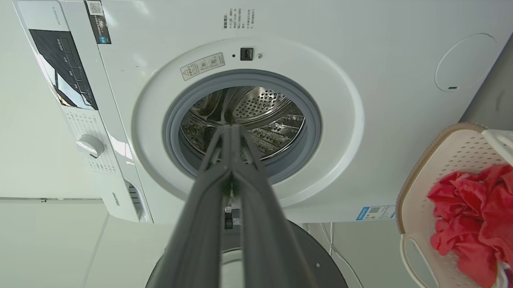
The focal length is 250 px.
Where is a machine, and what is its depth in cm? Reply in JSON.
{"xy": [333, 55], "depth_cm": 41.9}
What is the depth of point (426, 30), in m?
0.397
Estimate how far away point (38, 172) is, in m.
1.407
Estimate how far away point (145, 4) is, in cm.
36.9
